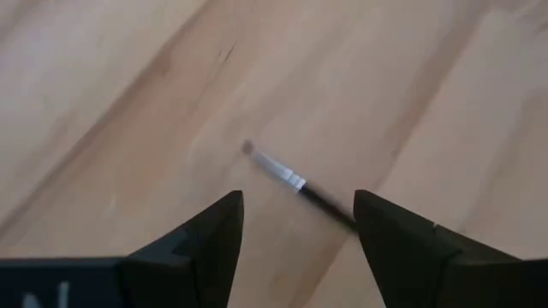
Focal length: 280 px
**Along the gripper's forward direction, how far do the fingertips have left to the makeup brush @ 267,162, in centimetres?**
Roughly 4.4 centimetres.

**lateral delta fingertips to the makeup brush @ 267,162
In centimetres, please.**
From here, 1.5 centimetres left.

